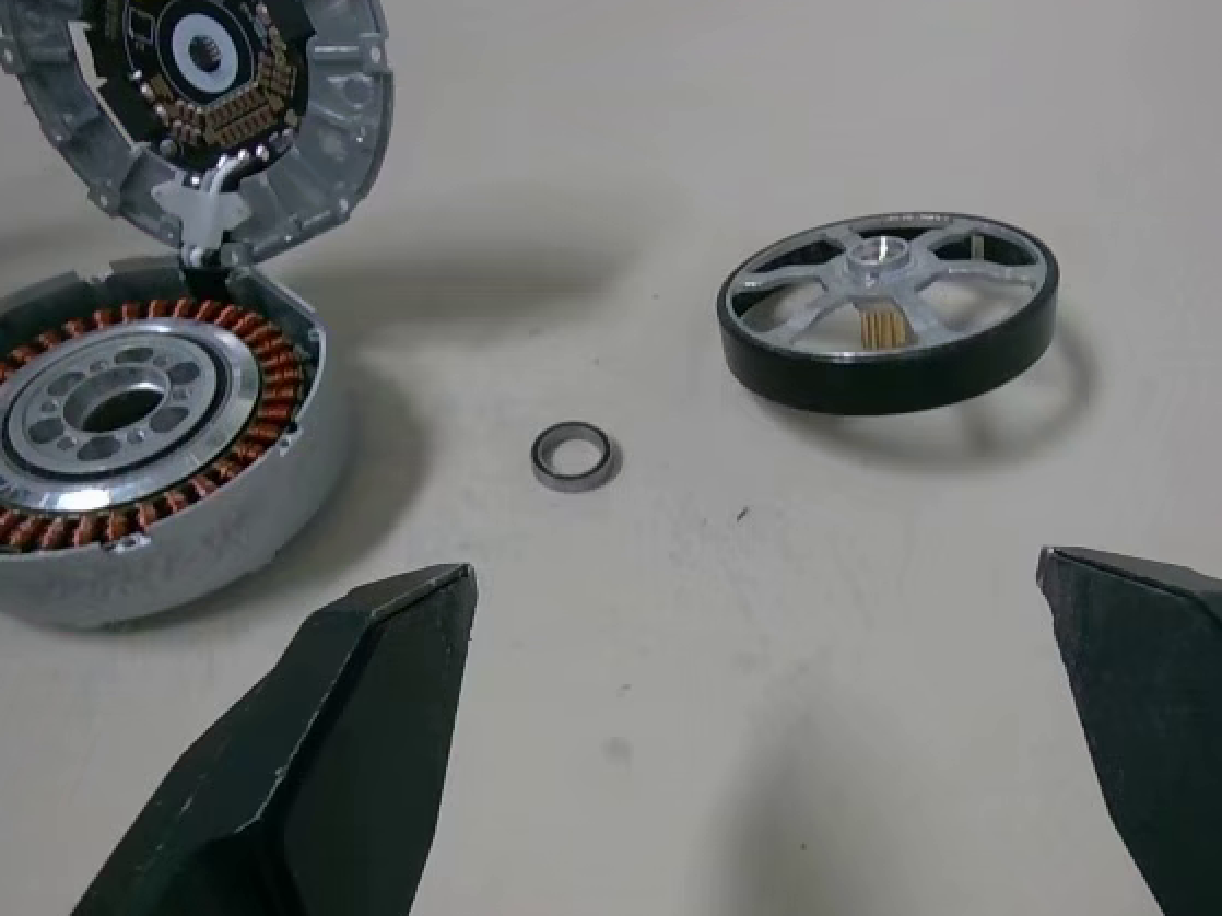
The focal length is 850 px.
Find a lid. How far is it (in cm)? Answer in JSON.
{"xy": [228, 130], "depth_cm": 19.7}
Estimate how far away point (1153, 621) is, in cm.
8.1
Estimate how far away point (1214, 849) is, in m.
0.072
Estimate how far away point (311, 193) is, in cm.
20.2
